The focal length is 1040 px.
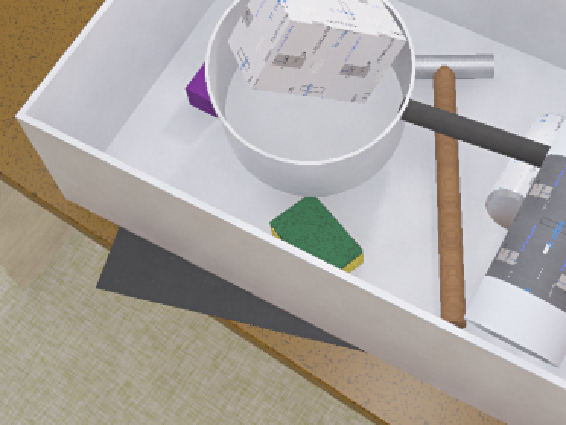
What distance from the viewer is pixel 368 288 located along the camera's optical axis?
87.5cm

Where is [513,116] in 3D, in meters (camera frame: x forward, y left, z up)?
(1.126, -0.252, 0.105)

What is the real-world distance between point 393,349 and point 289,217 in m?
0.181

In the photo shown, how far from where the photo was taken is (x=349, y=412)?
1.654 m

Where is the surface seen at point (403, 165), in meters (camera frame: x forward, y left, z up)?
(1.112, -0.130, 0.051)

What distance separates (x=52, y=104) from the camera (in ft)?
3.338

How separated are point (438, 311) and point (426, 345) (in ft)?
0.423

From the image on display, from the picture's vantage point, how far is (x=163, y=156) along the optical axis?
114.3cm

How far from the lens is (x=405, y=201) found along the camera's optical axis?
1093 mm

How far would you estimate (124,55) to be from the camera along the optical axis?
3.602 feet

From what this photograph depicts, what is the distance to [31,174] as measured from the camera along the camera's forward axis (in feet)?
3.778

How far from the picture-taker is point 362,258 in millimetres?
1054

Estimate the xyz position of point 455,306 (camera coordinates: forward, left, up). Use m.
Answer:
(1.010, -0.169, -0.092)

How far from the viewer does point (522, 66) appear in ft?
3.783
